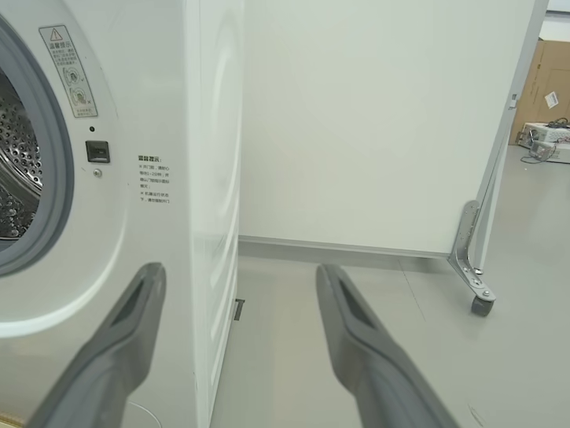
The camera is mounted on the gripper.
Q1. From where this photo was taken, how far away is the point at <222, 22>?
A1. roughly 372 millimeters

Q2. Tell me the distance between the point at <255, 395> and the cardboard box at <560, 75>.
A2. roughly 3202 millimeters

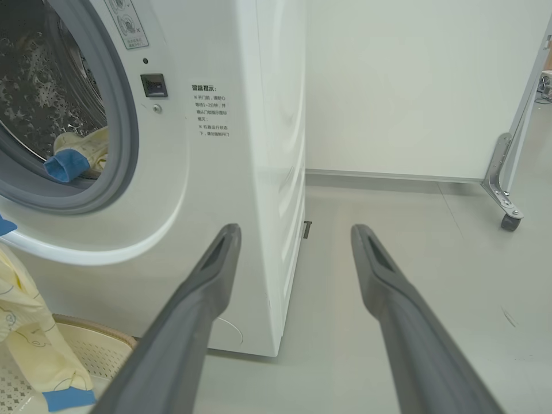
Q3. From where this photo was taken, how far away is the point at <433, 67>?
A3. roughly 648 millimeters

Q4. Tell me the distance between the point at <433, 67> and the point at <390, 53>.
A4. roughly 104 millimeters

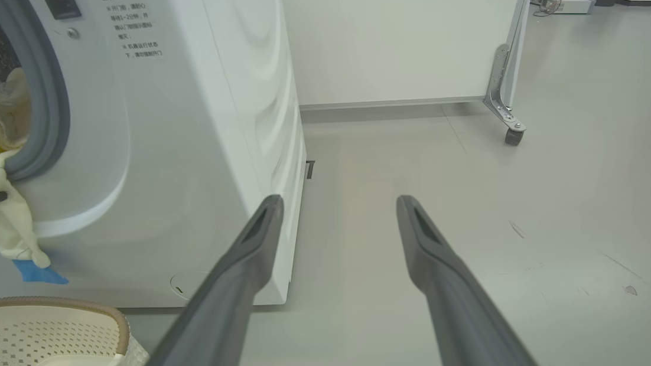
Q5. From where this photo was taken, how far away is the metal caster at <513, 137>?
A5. roughly 689 millimeters

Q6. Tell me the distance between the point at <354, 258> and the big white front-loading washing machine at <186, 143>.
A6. roughly 326 millimeters

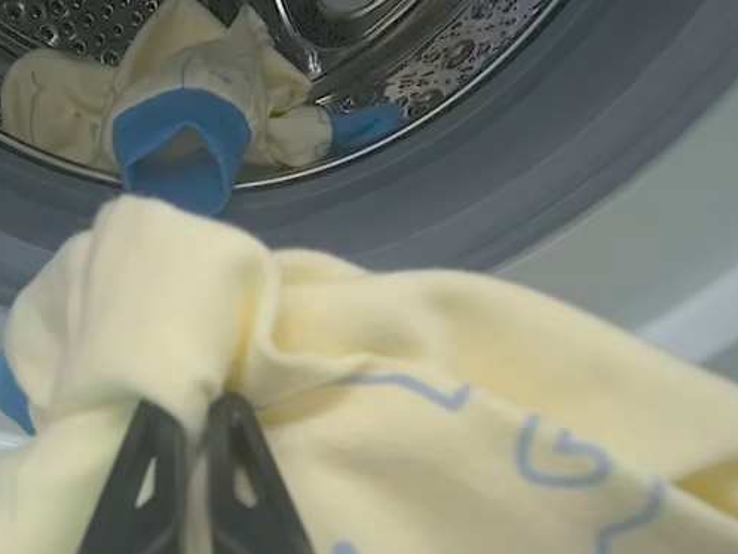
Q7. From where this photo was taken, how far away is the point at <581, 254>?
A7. roughly 239 millimeters

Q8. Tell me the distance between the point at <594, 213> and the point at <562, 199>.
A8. roughly 11 millimeters

